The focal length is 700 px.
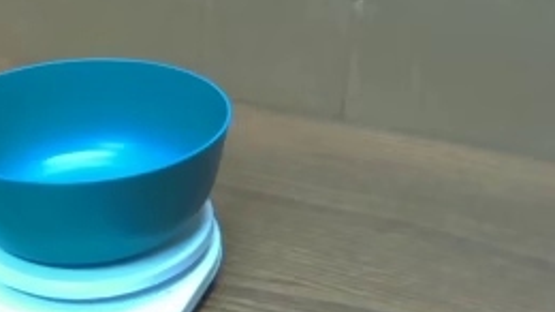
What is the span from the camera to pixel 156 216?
1.157 ft

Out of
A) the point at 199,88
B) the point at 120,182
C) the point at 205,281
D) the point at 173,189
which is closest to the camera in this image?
the point at 120,182

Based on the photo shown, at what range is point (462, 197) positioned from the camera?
0.543 meters

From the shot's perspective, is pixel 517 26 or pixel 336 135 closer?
pixel 517 26

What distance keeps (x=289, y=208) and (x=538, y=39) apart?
25.2 cm

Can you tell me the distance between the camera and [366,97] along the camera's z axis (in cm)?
64.6

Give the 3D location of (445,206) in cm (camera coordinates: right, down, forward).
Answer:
(12.3, 3.7, 52.7)

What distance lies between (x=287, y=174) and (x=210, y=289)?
159 millimetres

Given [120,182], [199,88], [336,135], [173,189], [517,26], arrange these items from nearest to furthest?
[120,182] < [173,189] < [199,88] < [517,26] < [336,135]

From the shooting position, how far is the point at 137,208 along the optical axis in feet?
1.113

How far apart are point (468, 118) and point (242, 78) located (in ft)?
0.701

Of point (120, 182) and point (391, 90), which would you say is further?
point (391, 90)

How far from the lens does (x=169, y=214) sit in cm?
35.9

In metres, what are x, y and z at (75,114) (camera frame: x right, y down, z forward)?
(-0.138, -0.028, 0.463)

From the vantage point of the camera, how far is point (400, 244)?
47.8 cm

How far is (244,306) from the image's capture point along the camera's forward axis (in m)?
0.407

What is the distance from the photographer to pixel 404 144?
0.620 meters

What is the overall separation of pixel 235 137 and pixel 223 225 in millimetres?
144

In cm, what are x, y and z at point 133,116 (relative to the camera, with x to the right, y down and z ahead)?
(-9.9, -2.7, 46.6)

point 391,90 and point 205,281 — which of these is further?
point 391,90

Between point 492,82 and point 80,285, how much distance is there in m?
0.400

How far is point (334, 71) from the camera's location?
645 mm

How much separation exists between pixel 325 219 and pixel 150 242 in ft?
0.556
